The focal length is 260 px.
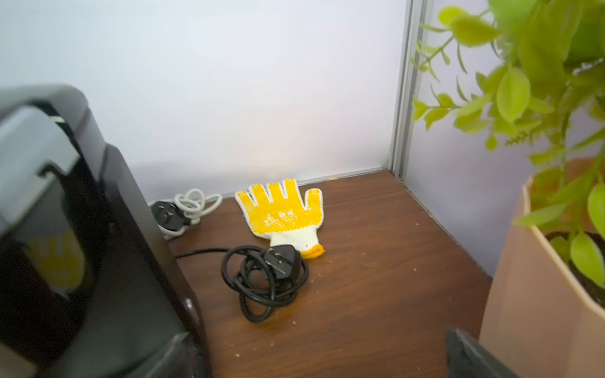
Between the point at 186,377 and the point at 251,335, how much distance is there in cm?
21.4

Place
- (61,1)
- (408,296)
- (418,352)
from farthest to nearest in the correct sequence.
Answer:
(61,1) > (408,296) > (418,352)

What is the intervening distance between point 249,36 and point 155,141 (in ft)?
0.752

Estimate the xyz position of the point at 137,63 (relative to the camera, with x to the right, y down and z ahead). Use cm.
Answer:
(-24.7, -17.5, 40.1)

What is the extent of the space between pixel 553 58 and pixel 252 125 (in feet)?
1.367

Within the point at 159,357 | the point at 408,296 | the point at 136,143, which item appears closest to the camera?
the point at 159,357

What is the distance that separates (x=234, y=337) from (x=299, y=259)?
0.108 m

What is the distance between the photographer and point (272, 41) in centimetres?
41.5

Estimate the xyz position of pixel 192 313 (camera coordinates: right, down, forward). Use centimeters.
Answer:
(-10.6, 11.3, 24.8)

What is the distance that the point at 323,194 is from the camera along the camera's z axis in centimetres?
50.5

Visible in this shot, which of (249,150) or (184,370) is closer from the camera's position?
(184,370)

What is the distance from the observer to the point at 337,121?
1.619 ft

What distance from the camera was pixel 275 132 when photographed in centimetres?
48.3

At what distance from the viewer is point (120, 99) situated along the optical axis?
419mm

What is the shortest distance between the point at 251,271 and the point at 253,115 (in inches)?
9.99

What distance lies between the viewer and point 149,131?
0.447m

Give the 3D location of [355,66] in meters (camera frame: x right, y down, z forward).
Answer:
(0.092, -0.195, 0.453)

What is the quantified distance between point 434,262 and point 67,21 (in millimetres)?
584

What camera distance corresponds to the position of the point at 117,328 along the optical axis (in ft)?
0.665

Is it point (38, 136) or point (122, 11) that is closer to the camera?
point (38, 136)

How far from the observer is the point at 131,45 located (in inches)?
15.34

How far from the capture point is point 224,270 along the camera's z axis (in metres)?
0.310

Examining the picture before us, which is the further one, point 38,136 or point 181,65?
point 181,65
